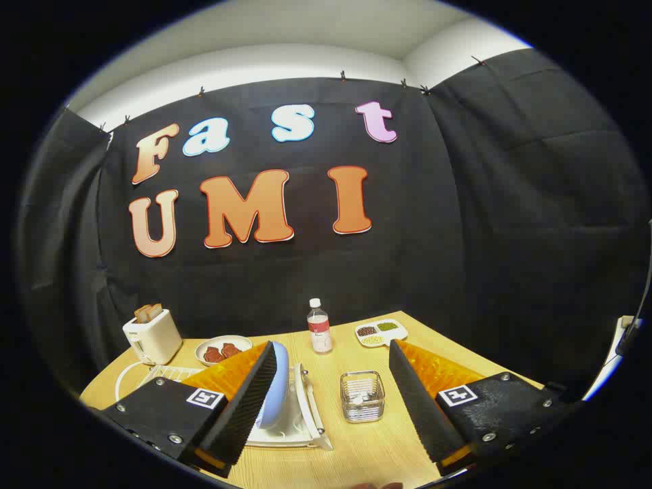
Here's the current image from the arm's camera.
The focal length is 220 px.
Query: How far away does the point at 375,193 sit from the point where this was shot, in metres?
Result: 0.860
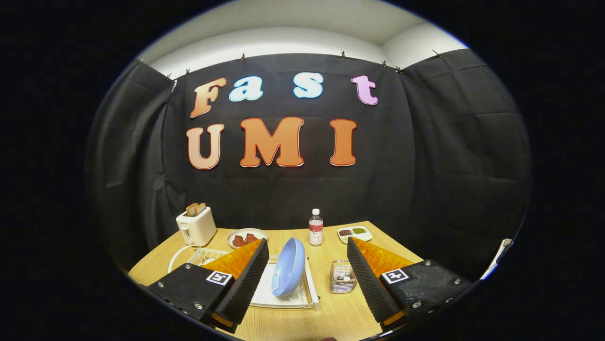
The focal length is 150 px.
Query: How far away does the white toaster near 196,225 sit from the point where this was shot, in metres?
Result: 0.490
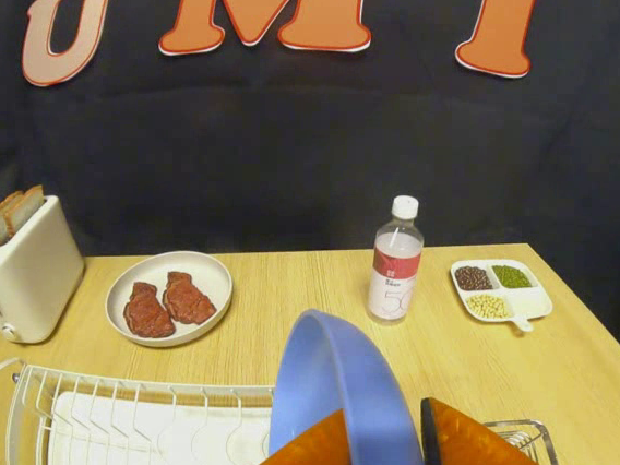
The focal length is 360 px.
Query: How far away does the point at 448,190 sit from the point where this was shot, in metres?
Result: 0.648
